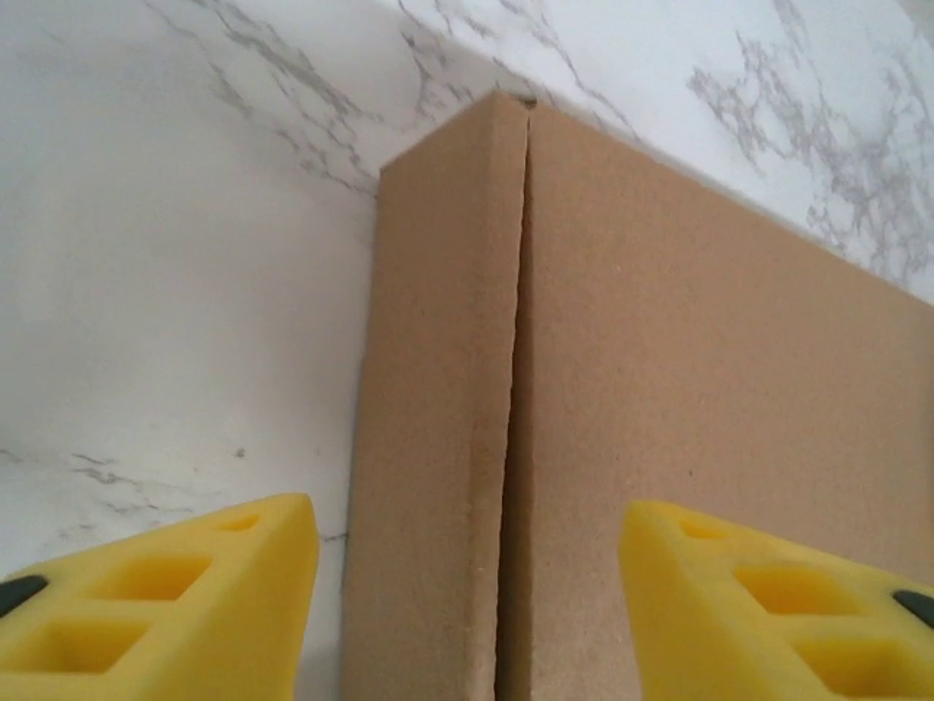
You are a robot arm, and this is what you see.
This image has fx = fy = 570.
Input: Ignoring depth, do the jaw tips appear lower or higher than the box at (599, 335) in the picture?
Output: Lower.
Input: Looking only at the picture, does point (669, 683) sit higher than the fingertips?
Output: No.
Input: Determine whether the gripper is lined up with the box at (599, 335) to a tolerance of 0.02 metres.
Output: No.
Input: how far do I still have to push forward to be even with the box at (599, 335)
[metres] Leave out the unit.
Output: 0.042
